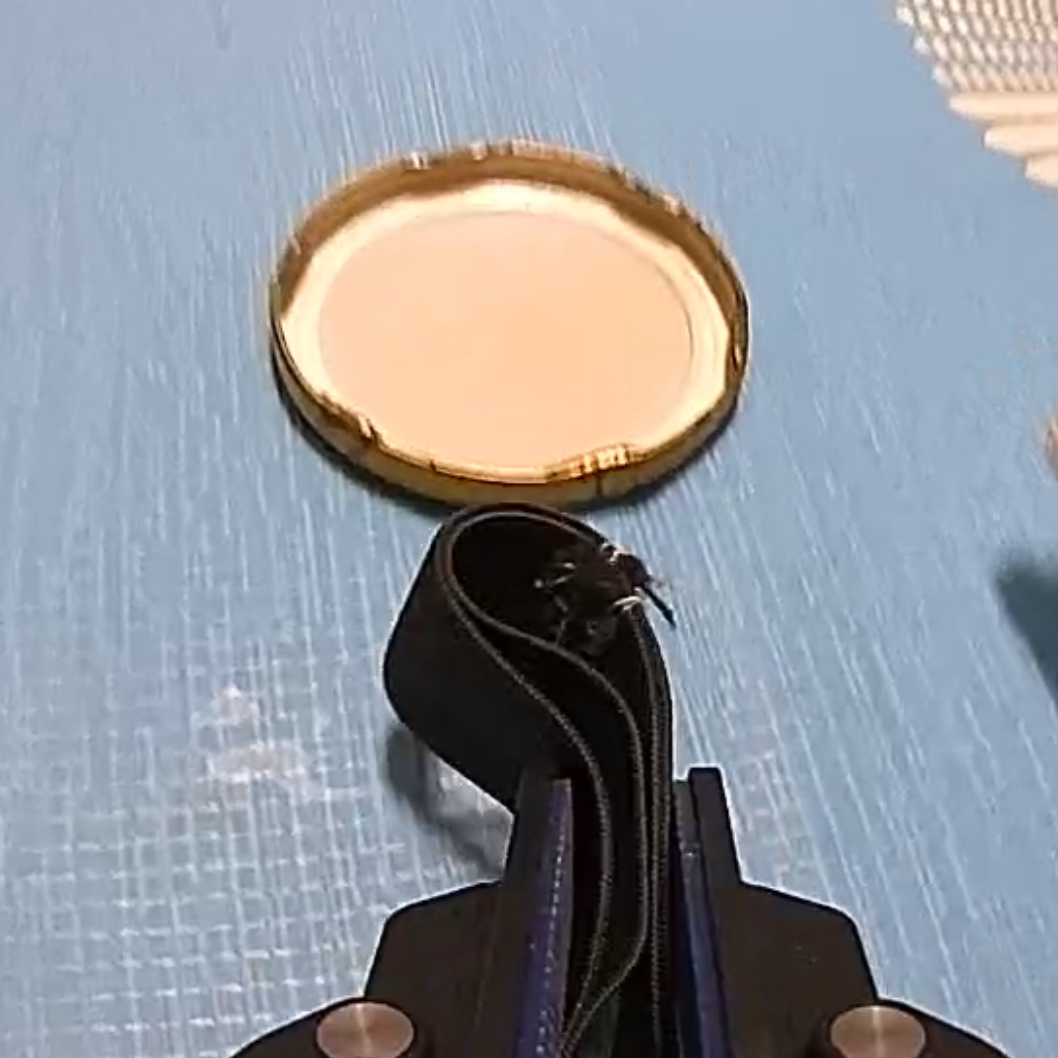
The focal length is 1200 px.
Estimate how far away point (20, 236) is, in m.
0.194
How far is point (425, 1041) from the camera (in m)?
0.076
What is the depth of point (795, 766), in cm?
16.1
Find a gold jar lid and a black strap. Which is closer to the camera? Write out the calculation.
Gold jar lid: at (509, 320), depth: about 19.8 cm
Black strap: at (521, 653), depth: about 12.7 cm
Compare the depths: 12.7 < 19.8
Answer: black strap
